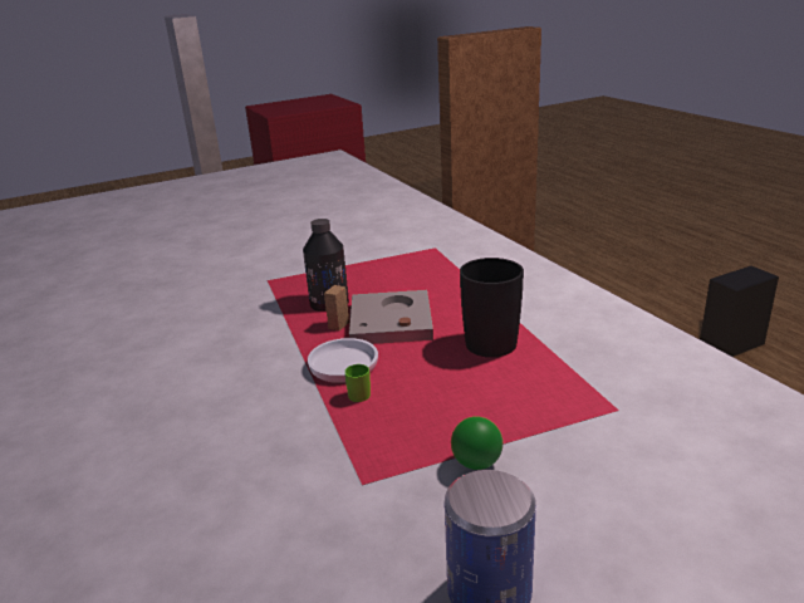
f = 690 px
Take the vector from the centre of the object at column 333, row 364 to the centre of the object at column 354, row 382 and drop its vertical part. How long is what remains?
8.0 cm
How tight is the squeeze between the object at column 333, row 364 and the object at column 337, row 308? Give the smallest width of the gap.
5.1 cm
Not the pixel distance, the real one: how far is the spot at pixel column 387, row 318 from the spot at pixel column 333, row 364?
12.4 cm
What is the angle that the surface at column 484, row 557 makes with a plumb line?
0°
